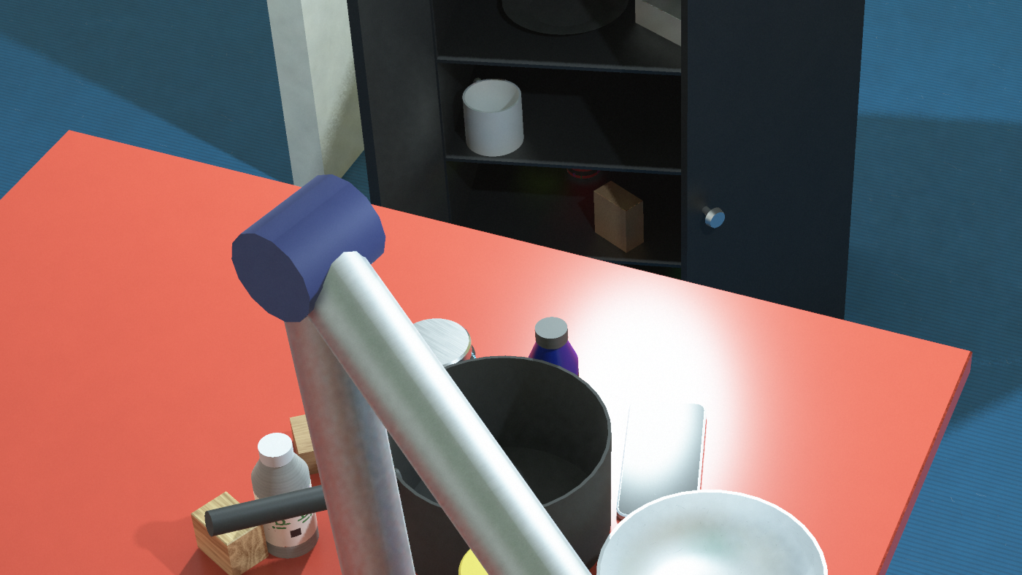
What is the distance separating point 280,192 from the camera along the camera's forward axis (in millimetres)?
2352

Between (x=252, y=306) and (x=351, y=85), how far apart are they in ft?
4.742

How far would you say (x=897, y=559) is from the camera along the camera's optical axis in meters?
2.946

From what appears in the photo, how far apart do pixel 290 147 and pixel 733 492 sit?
183.1cm

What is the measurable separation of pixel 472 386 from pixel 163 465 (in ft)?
1.016

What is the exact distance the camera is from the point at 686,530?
1.904 metres

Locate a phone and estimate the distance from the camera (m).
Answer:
(661,452), 2.007 m

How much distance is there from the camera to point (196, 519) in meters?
1.923

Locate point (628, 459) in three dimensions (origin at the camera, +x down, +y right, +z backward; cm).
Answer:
(16.0, 10.9, -200.2)

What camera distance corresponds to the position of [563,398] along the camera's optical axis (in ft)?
6.441

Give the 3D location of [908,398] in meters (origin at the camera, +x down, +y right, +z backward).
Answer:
(0.106, 0.379, -2.056)

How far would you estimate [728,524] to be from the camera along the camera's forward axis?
190.1cm

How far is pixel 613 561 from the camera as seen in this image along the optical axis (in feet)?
6.110

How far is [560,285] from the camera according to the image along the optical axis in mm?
2208

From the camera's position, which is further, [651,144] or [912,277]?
[912,277]

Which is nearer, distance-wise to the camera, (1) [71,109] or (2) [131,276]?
(2) [131,276]

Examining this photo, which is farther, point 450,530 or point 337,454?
point 450,530

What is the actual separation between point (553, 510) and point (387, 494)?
432mm
